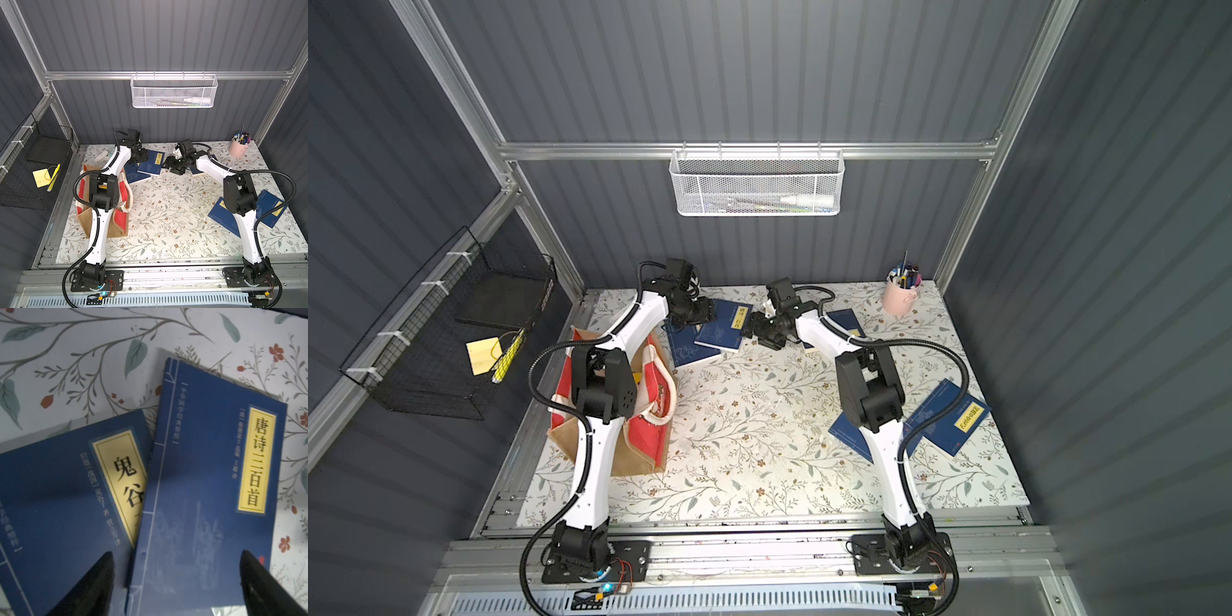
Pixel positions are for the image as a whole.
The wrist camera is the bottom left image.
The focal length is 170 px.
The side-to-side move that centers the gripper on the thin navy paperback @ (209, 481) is 3 cm right.
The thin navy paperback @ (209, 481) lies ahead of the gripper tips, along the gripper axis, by 6 cm.
